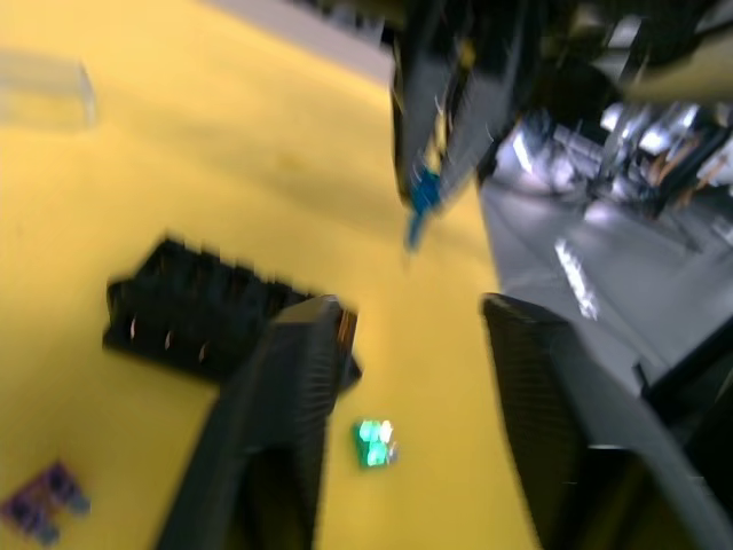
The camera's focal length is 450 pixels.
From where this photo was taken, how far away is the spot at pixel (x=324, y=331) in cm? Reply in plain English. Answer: Somewhere near 8.0 cm.
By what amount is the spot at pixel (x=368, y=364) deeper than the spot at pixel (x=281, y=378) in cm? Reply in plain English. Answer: The spot at pixel (x=368, y=364) is farther by 14.6 cm.
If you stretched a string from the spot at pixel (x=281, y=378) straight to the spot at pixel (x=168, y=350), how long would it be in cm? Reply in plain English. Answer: 12.1 cm or so.
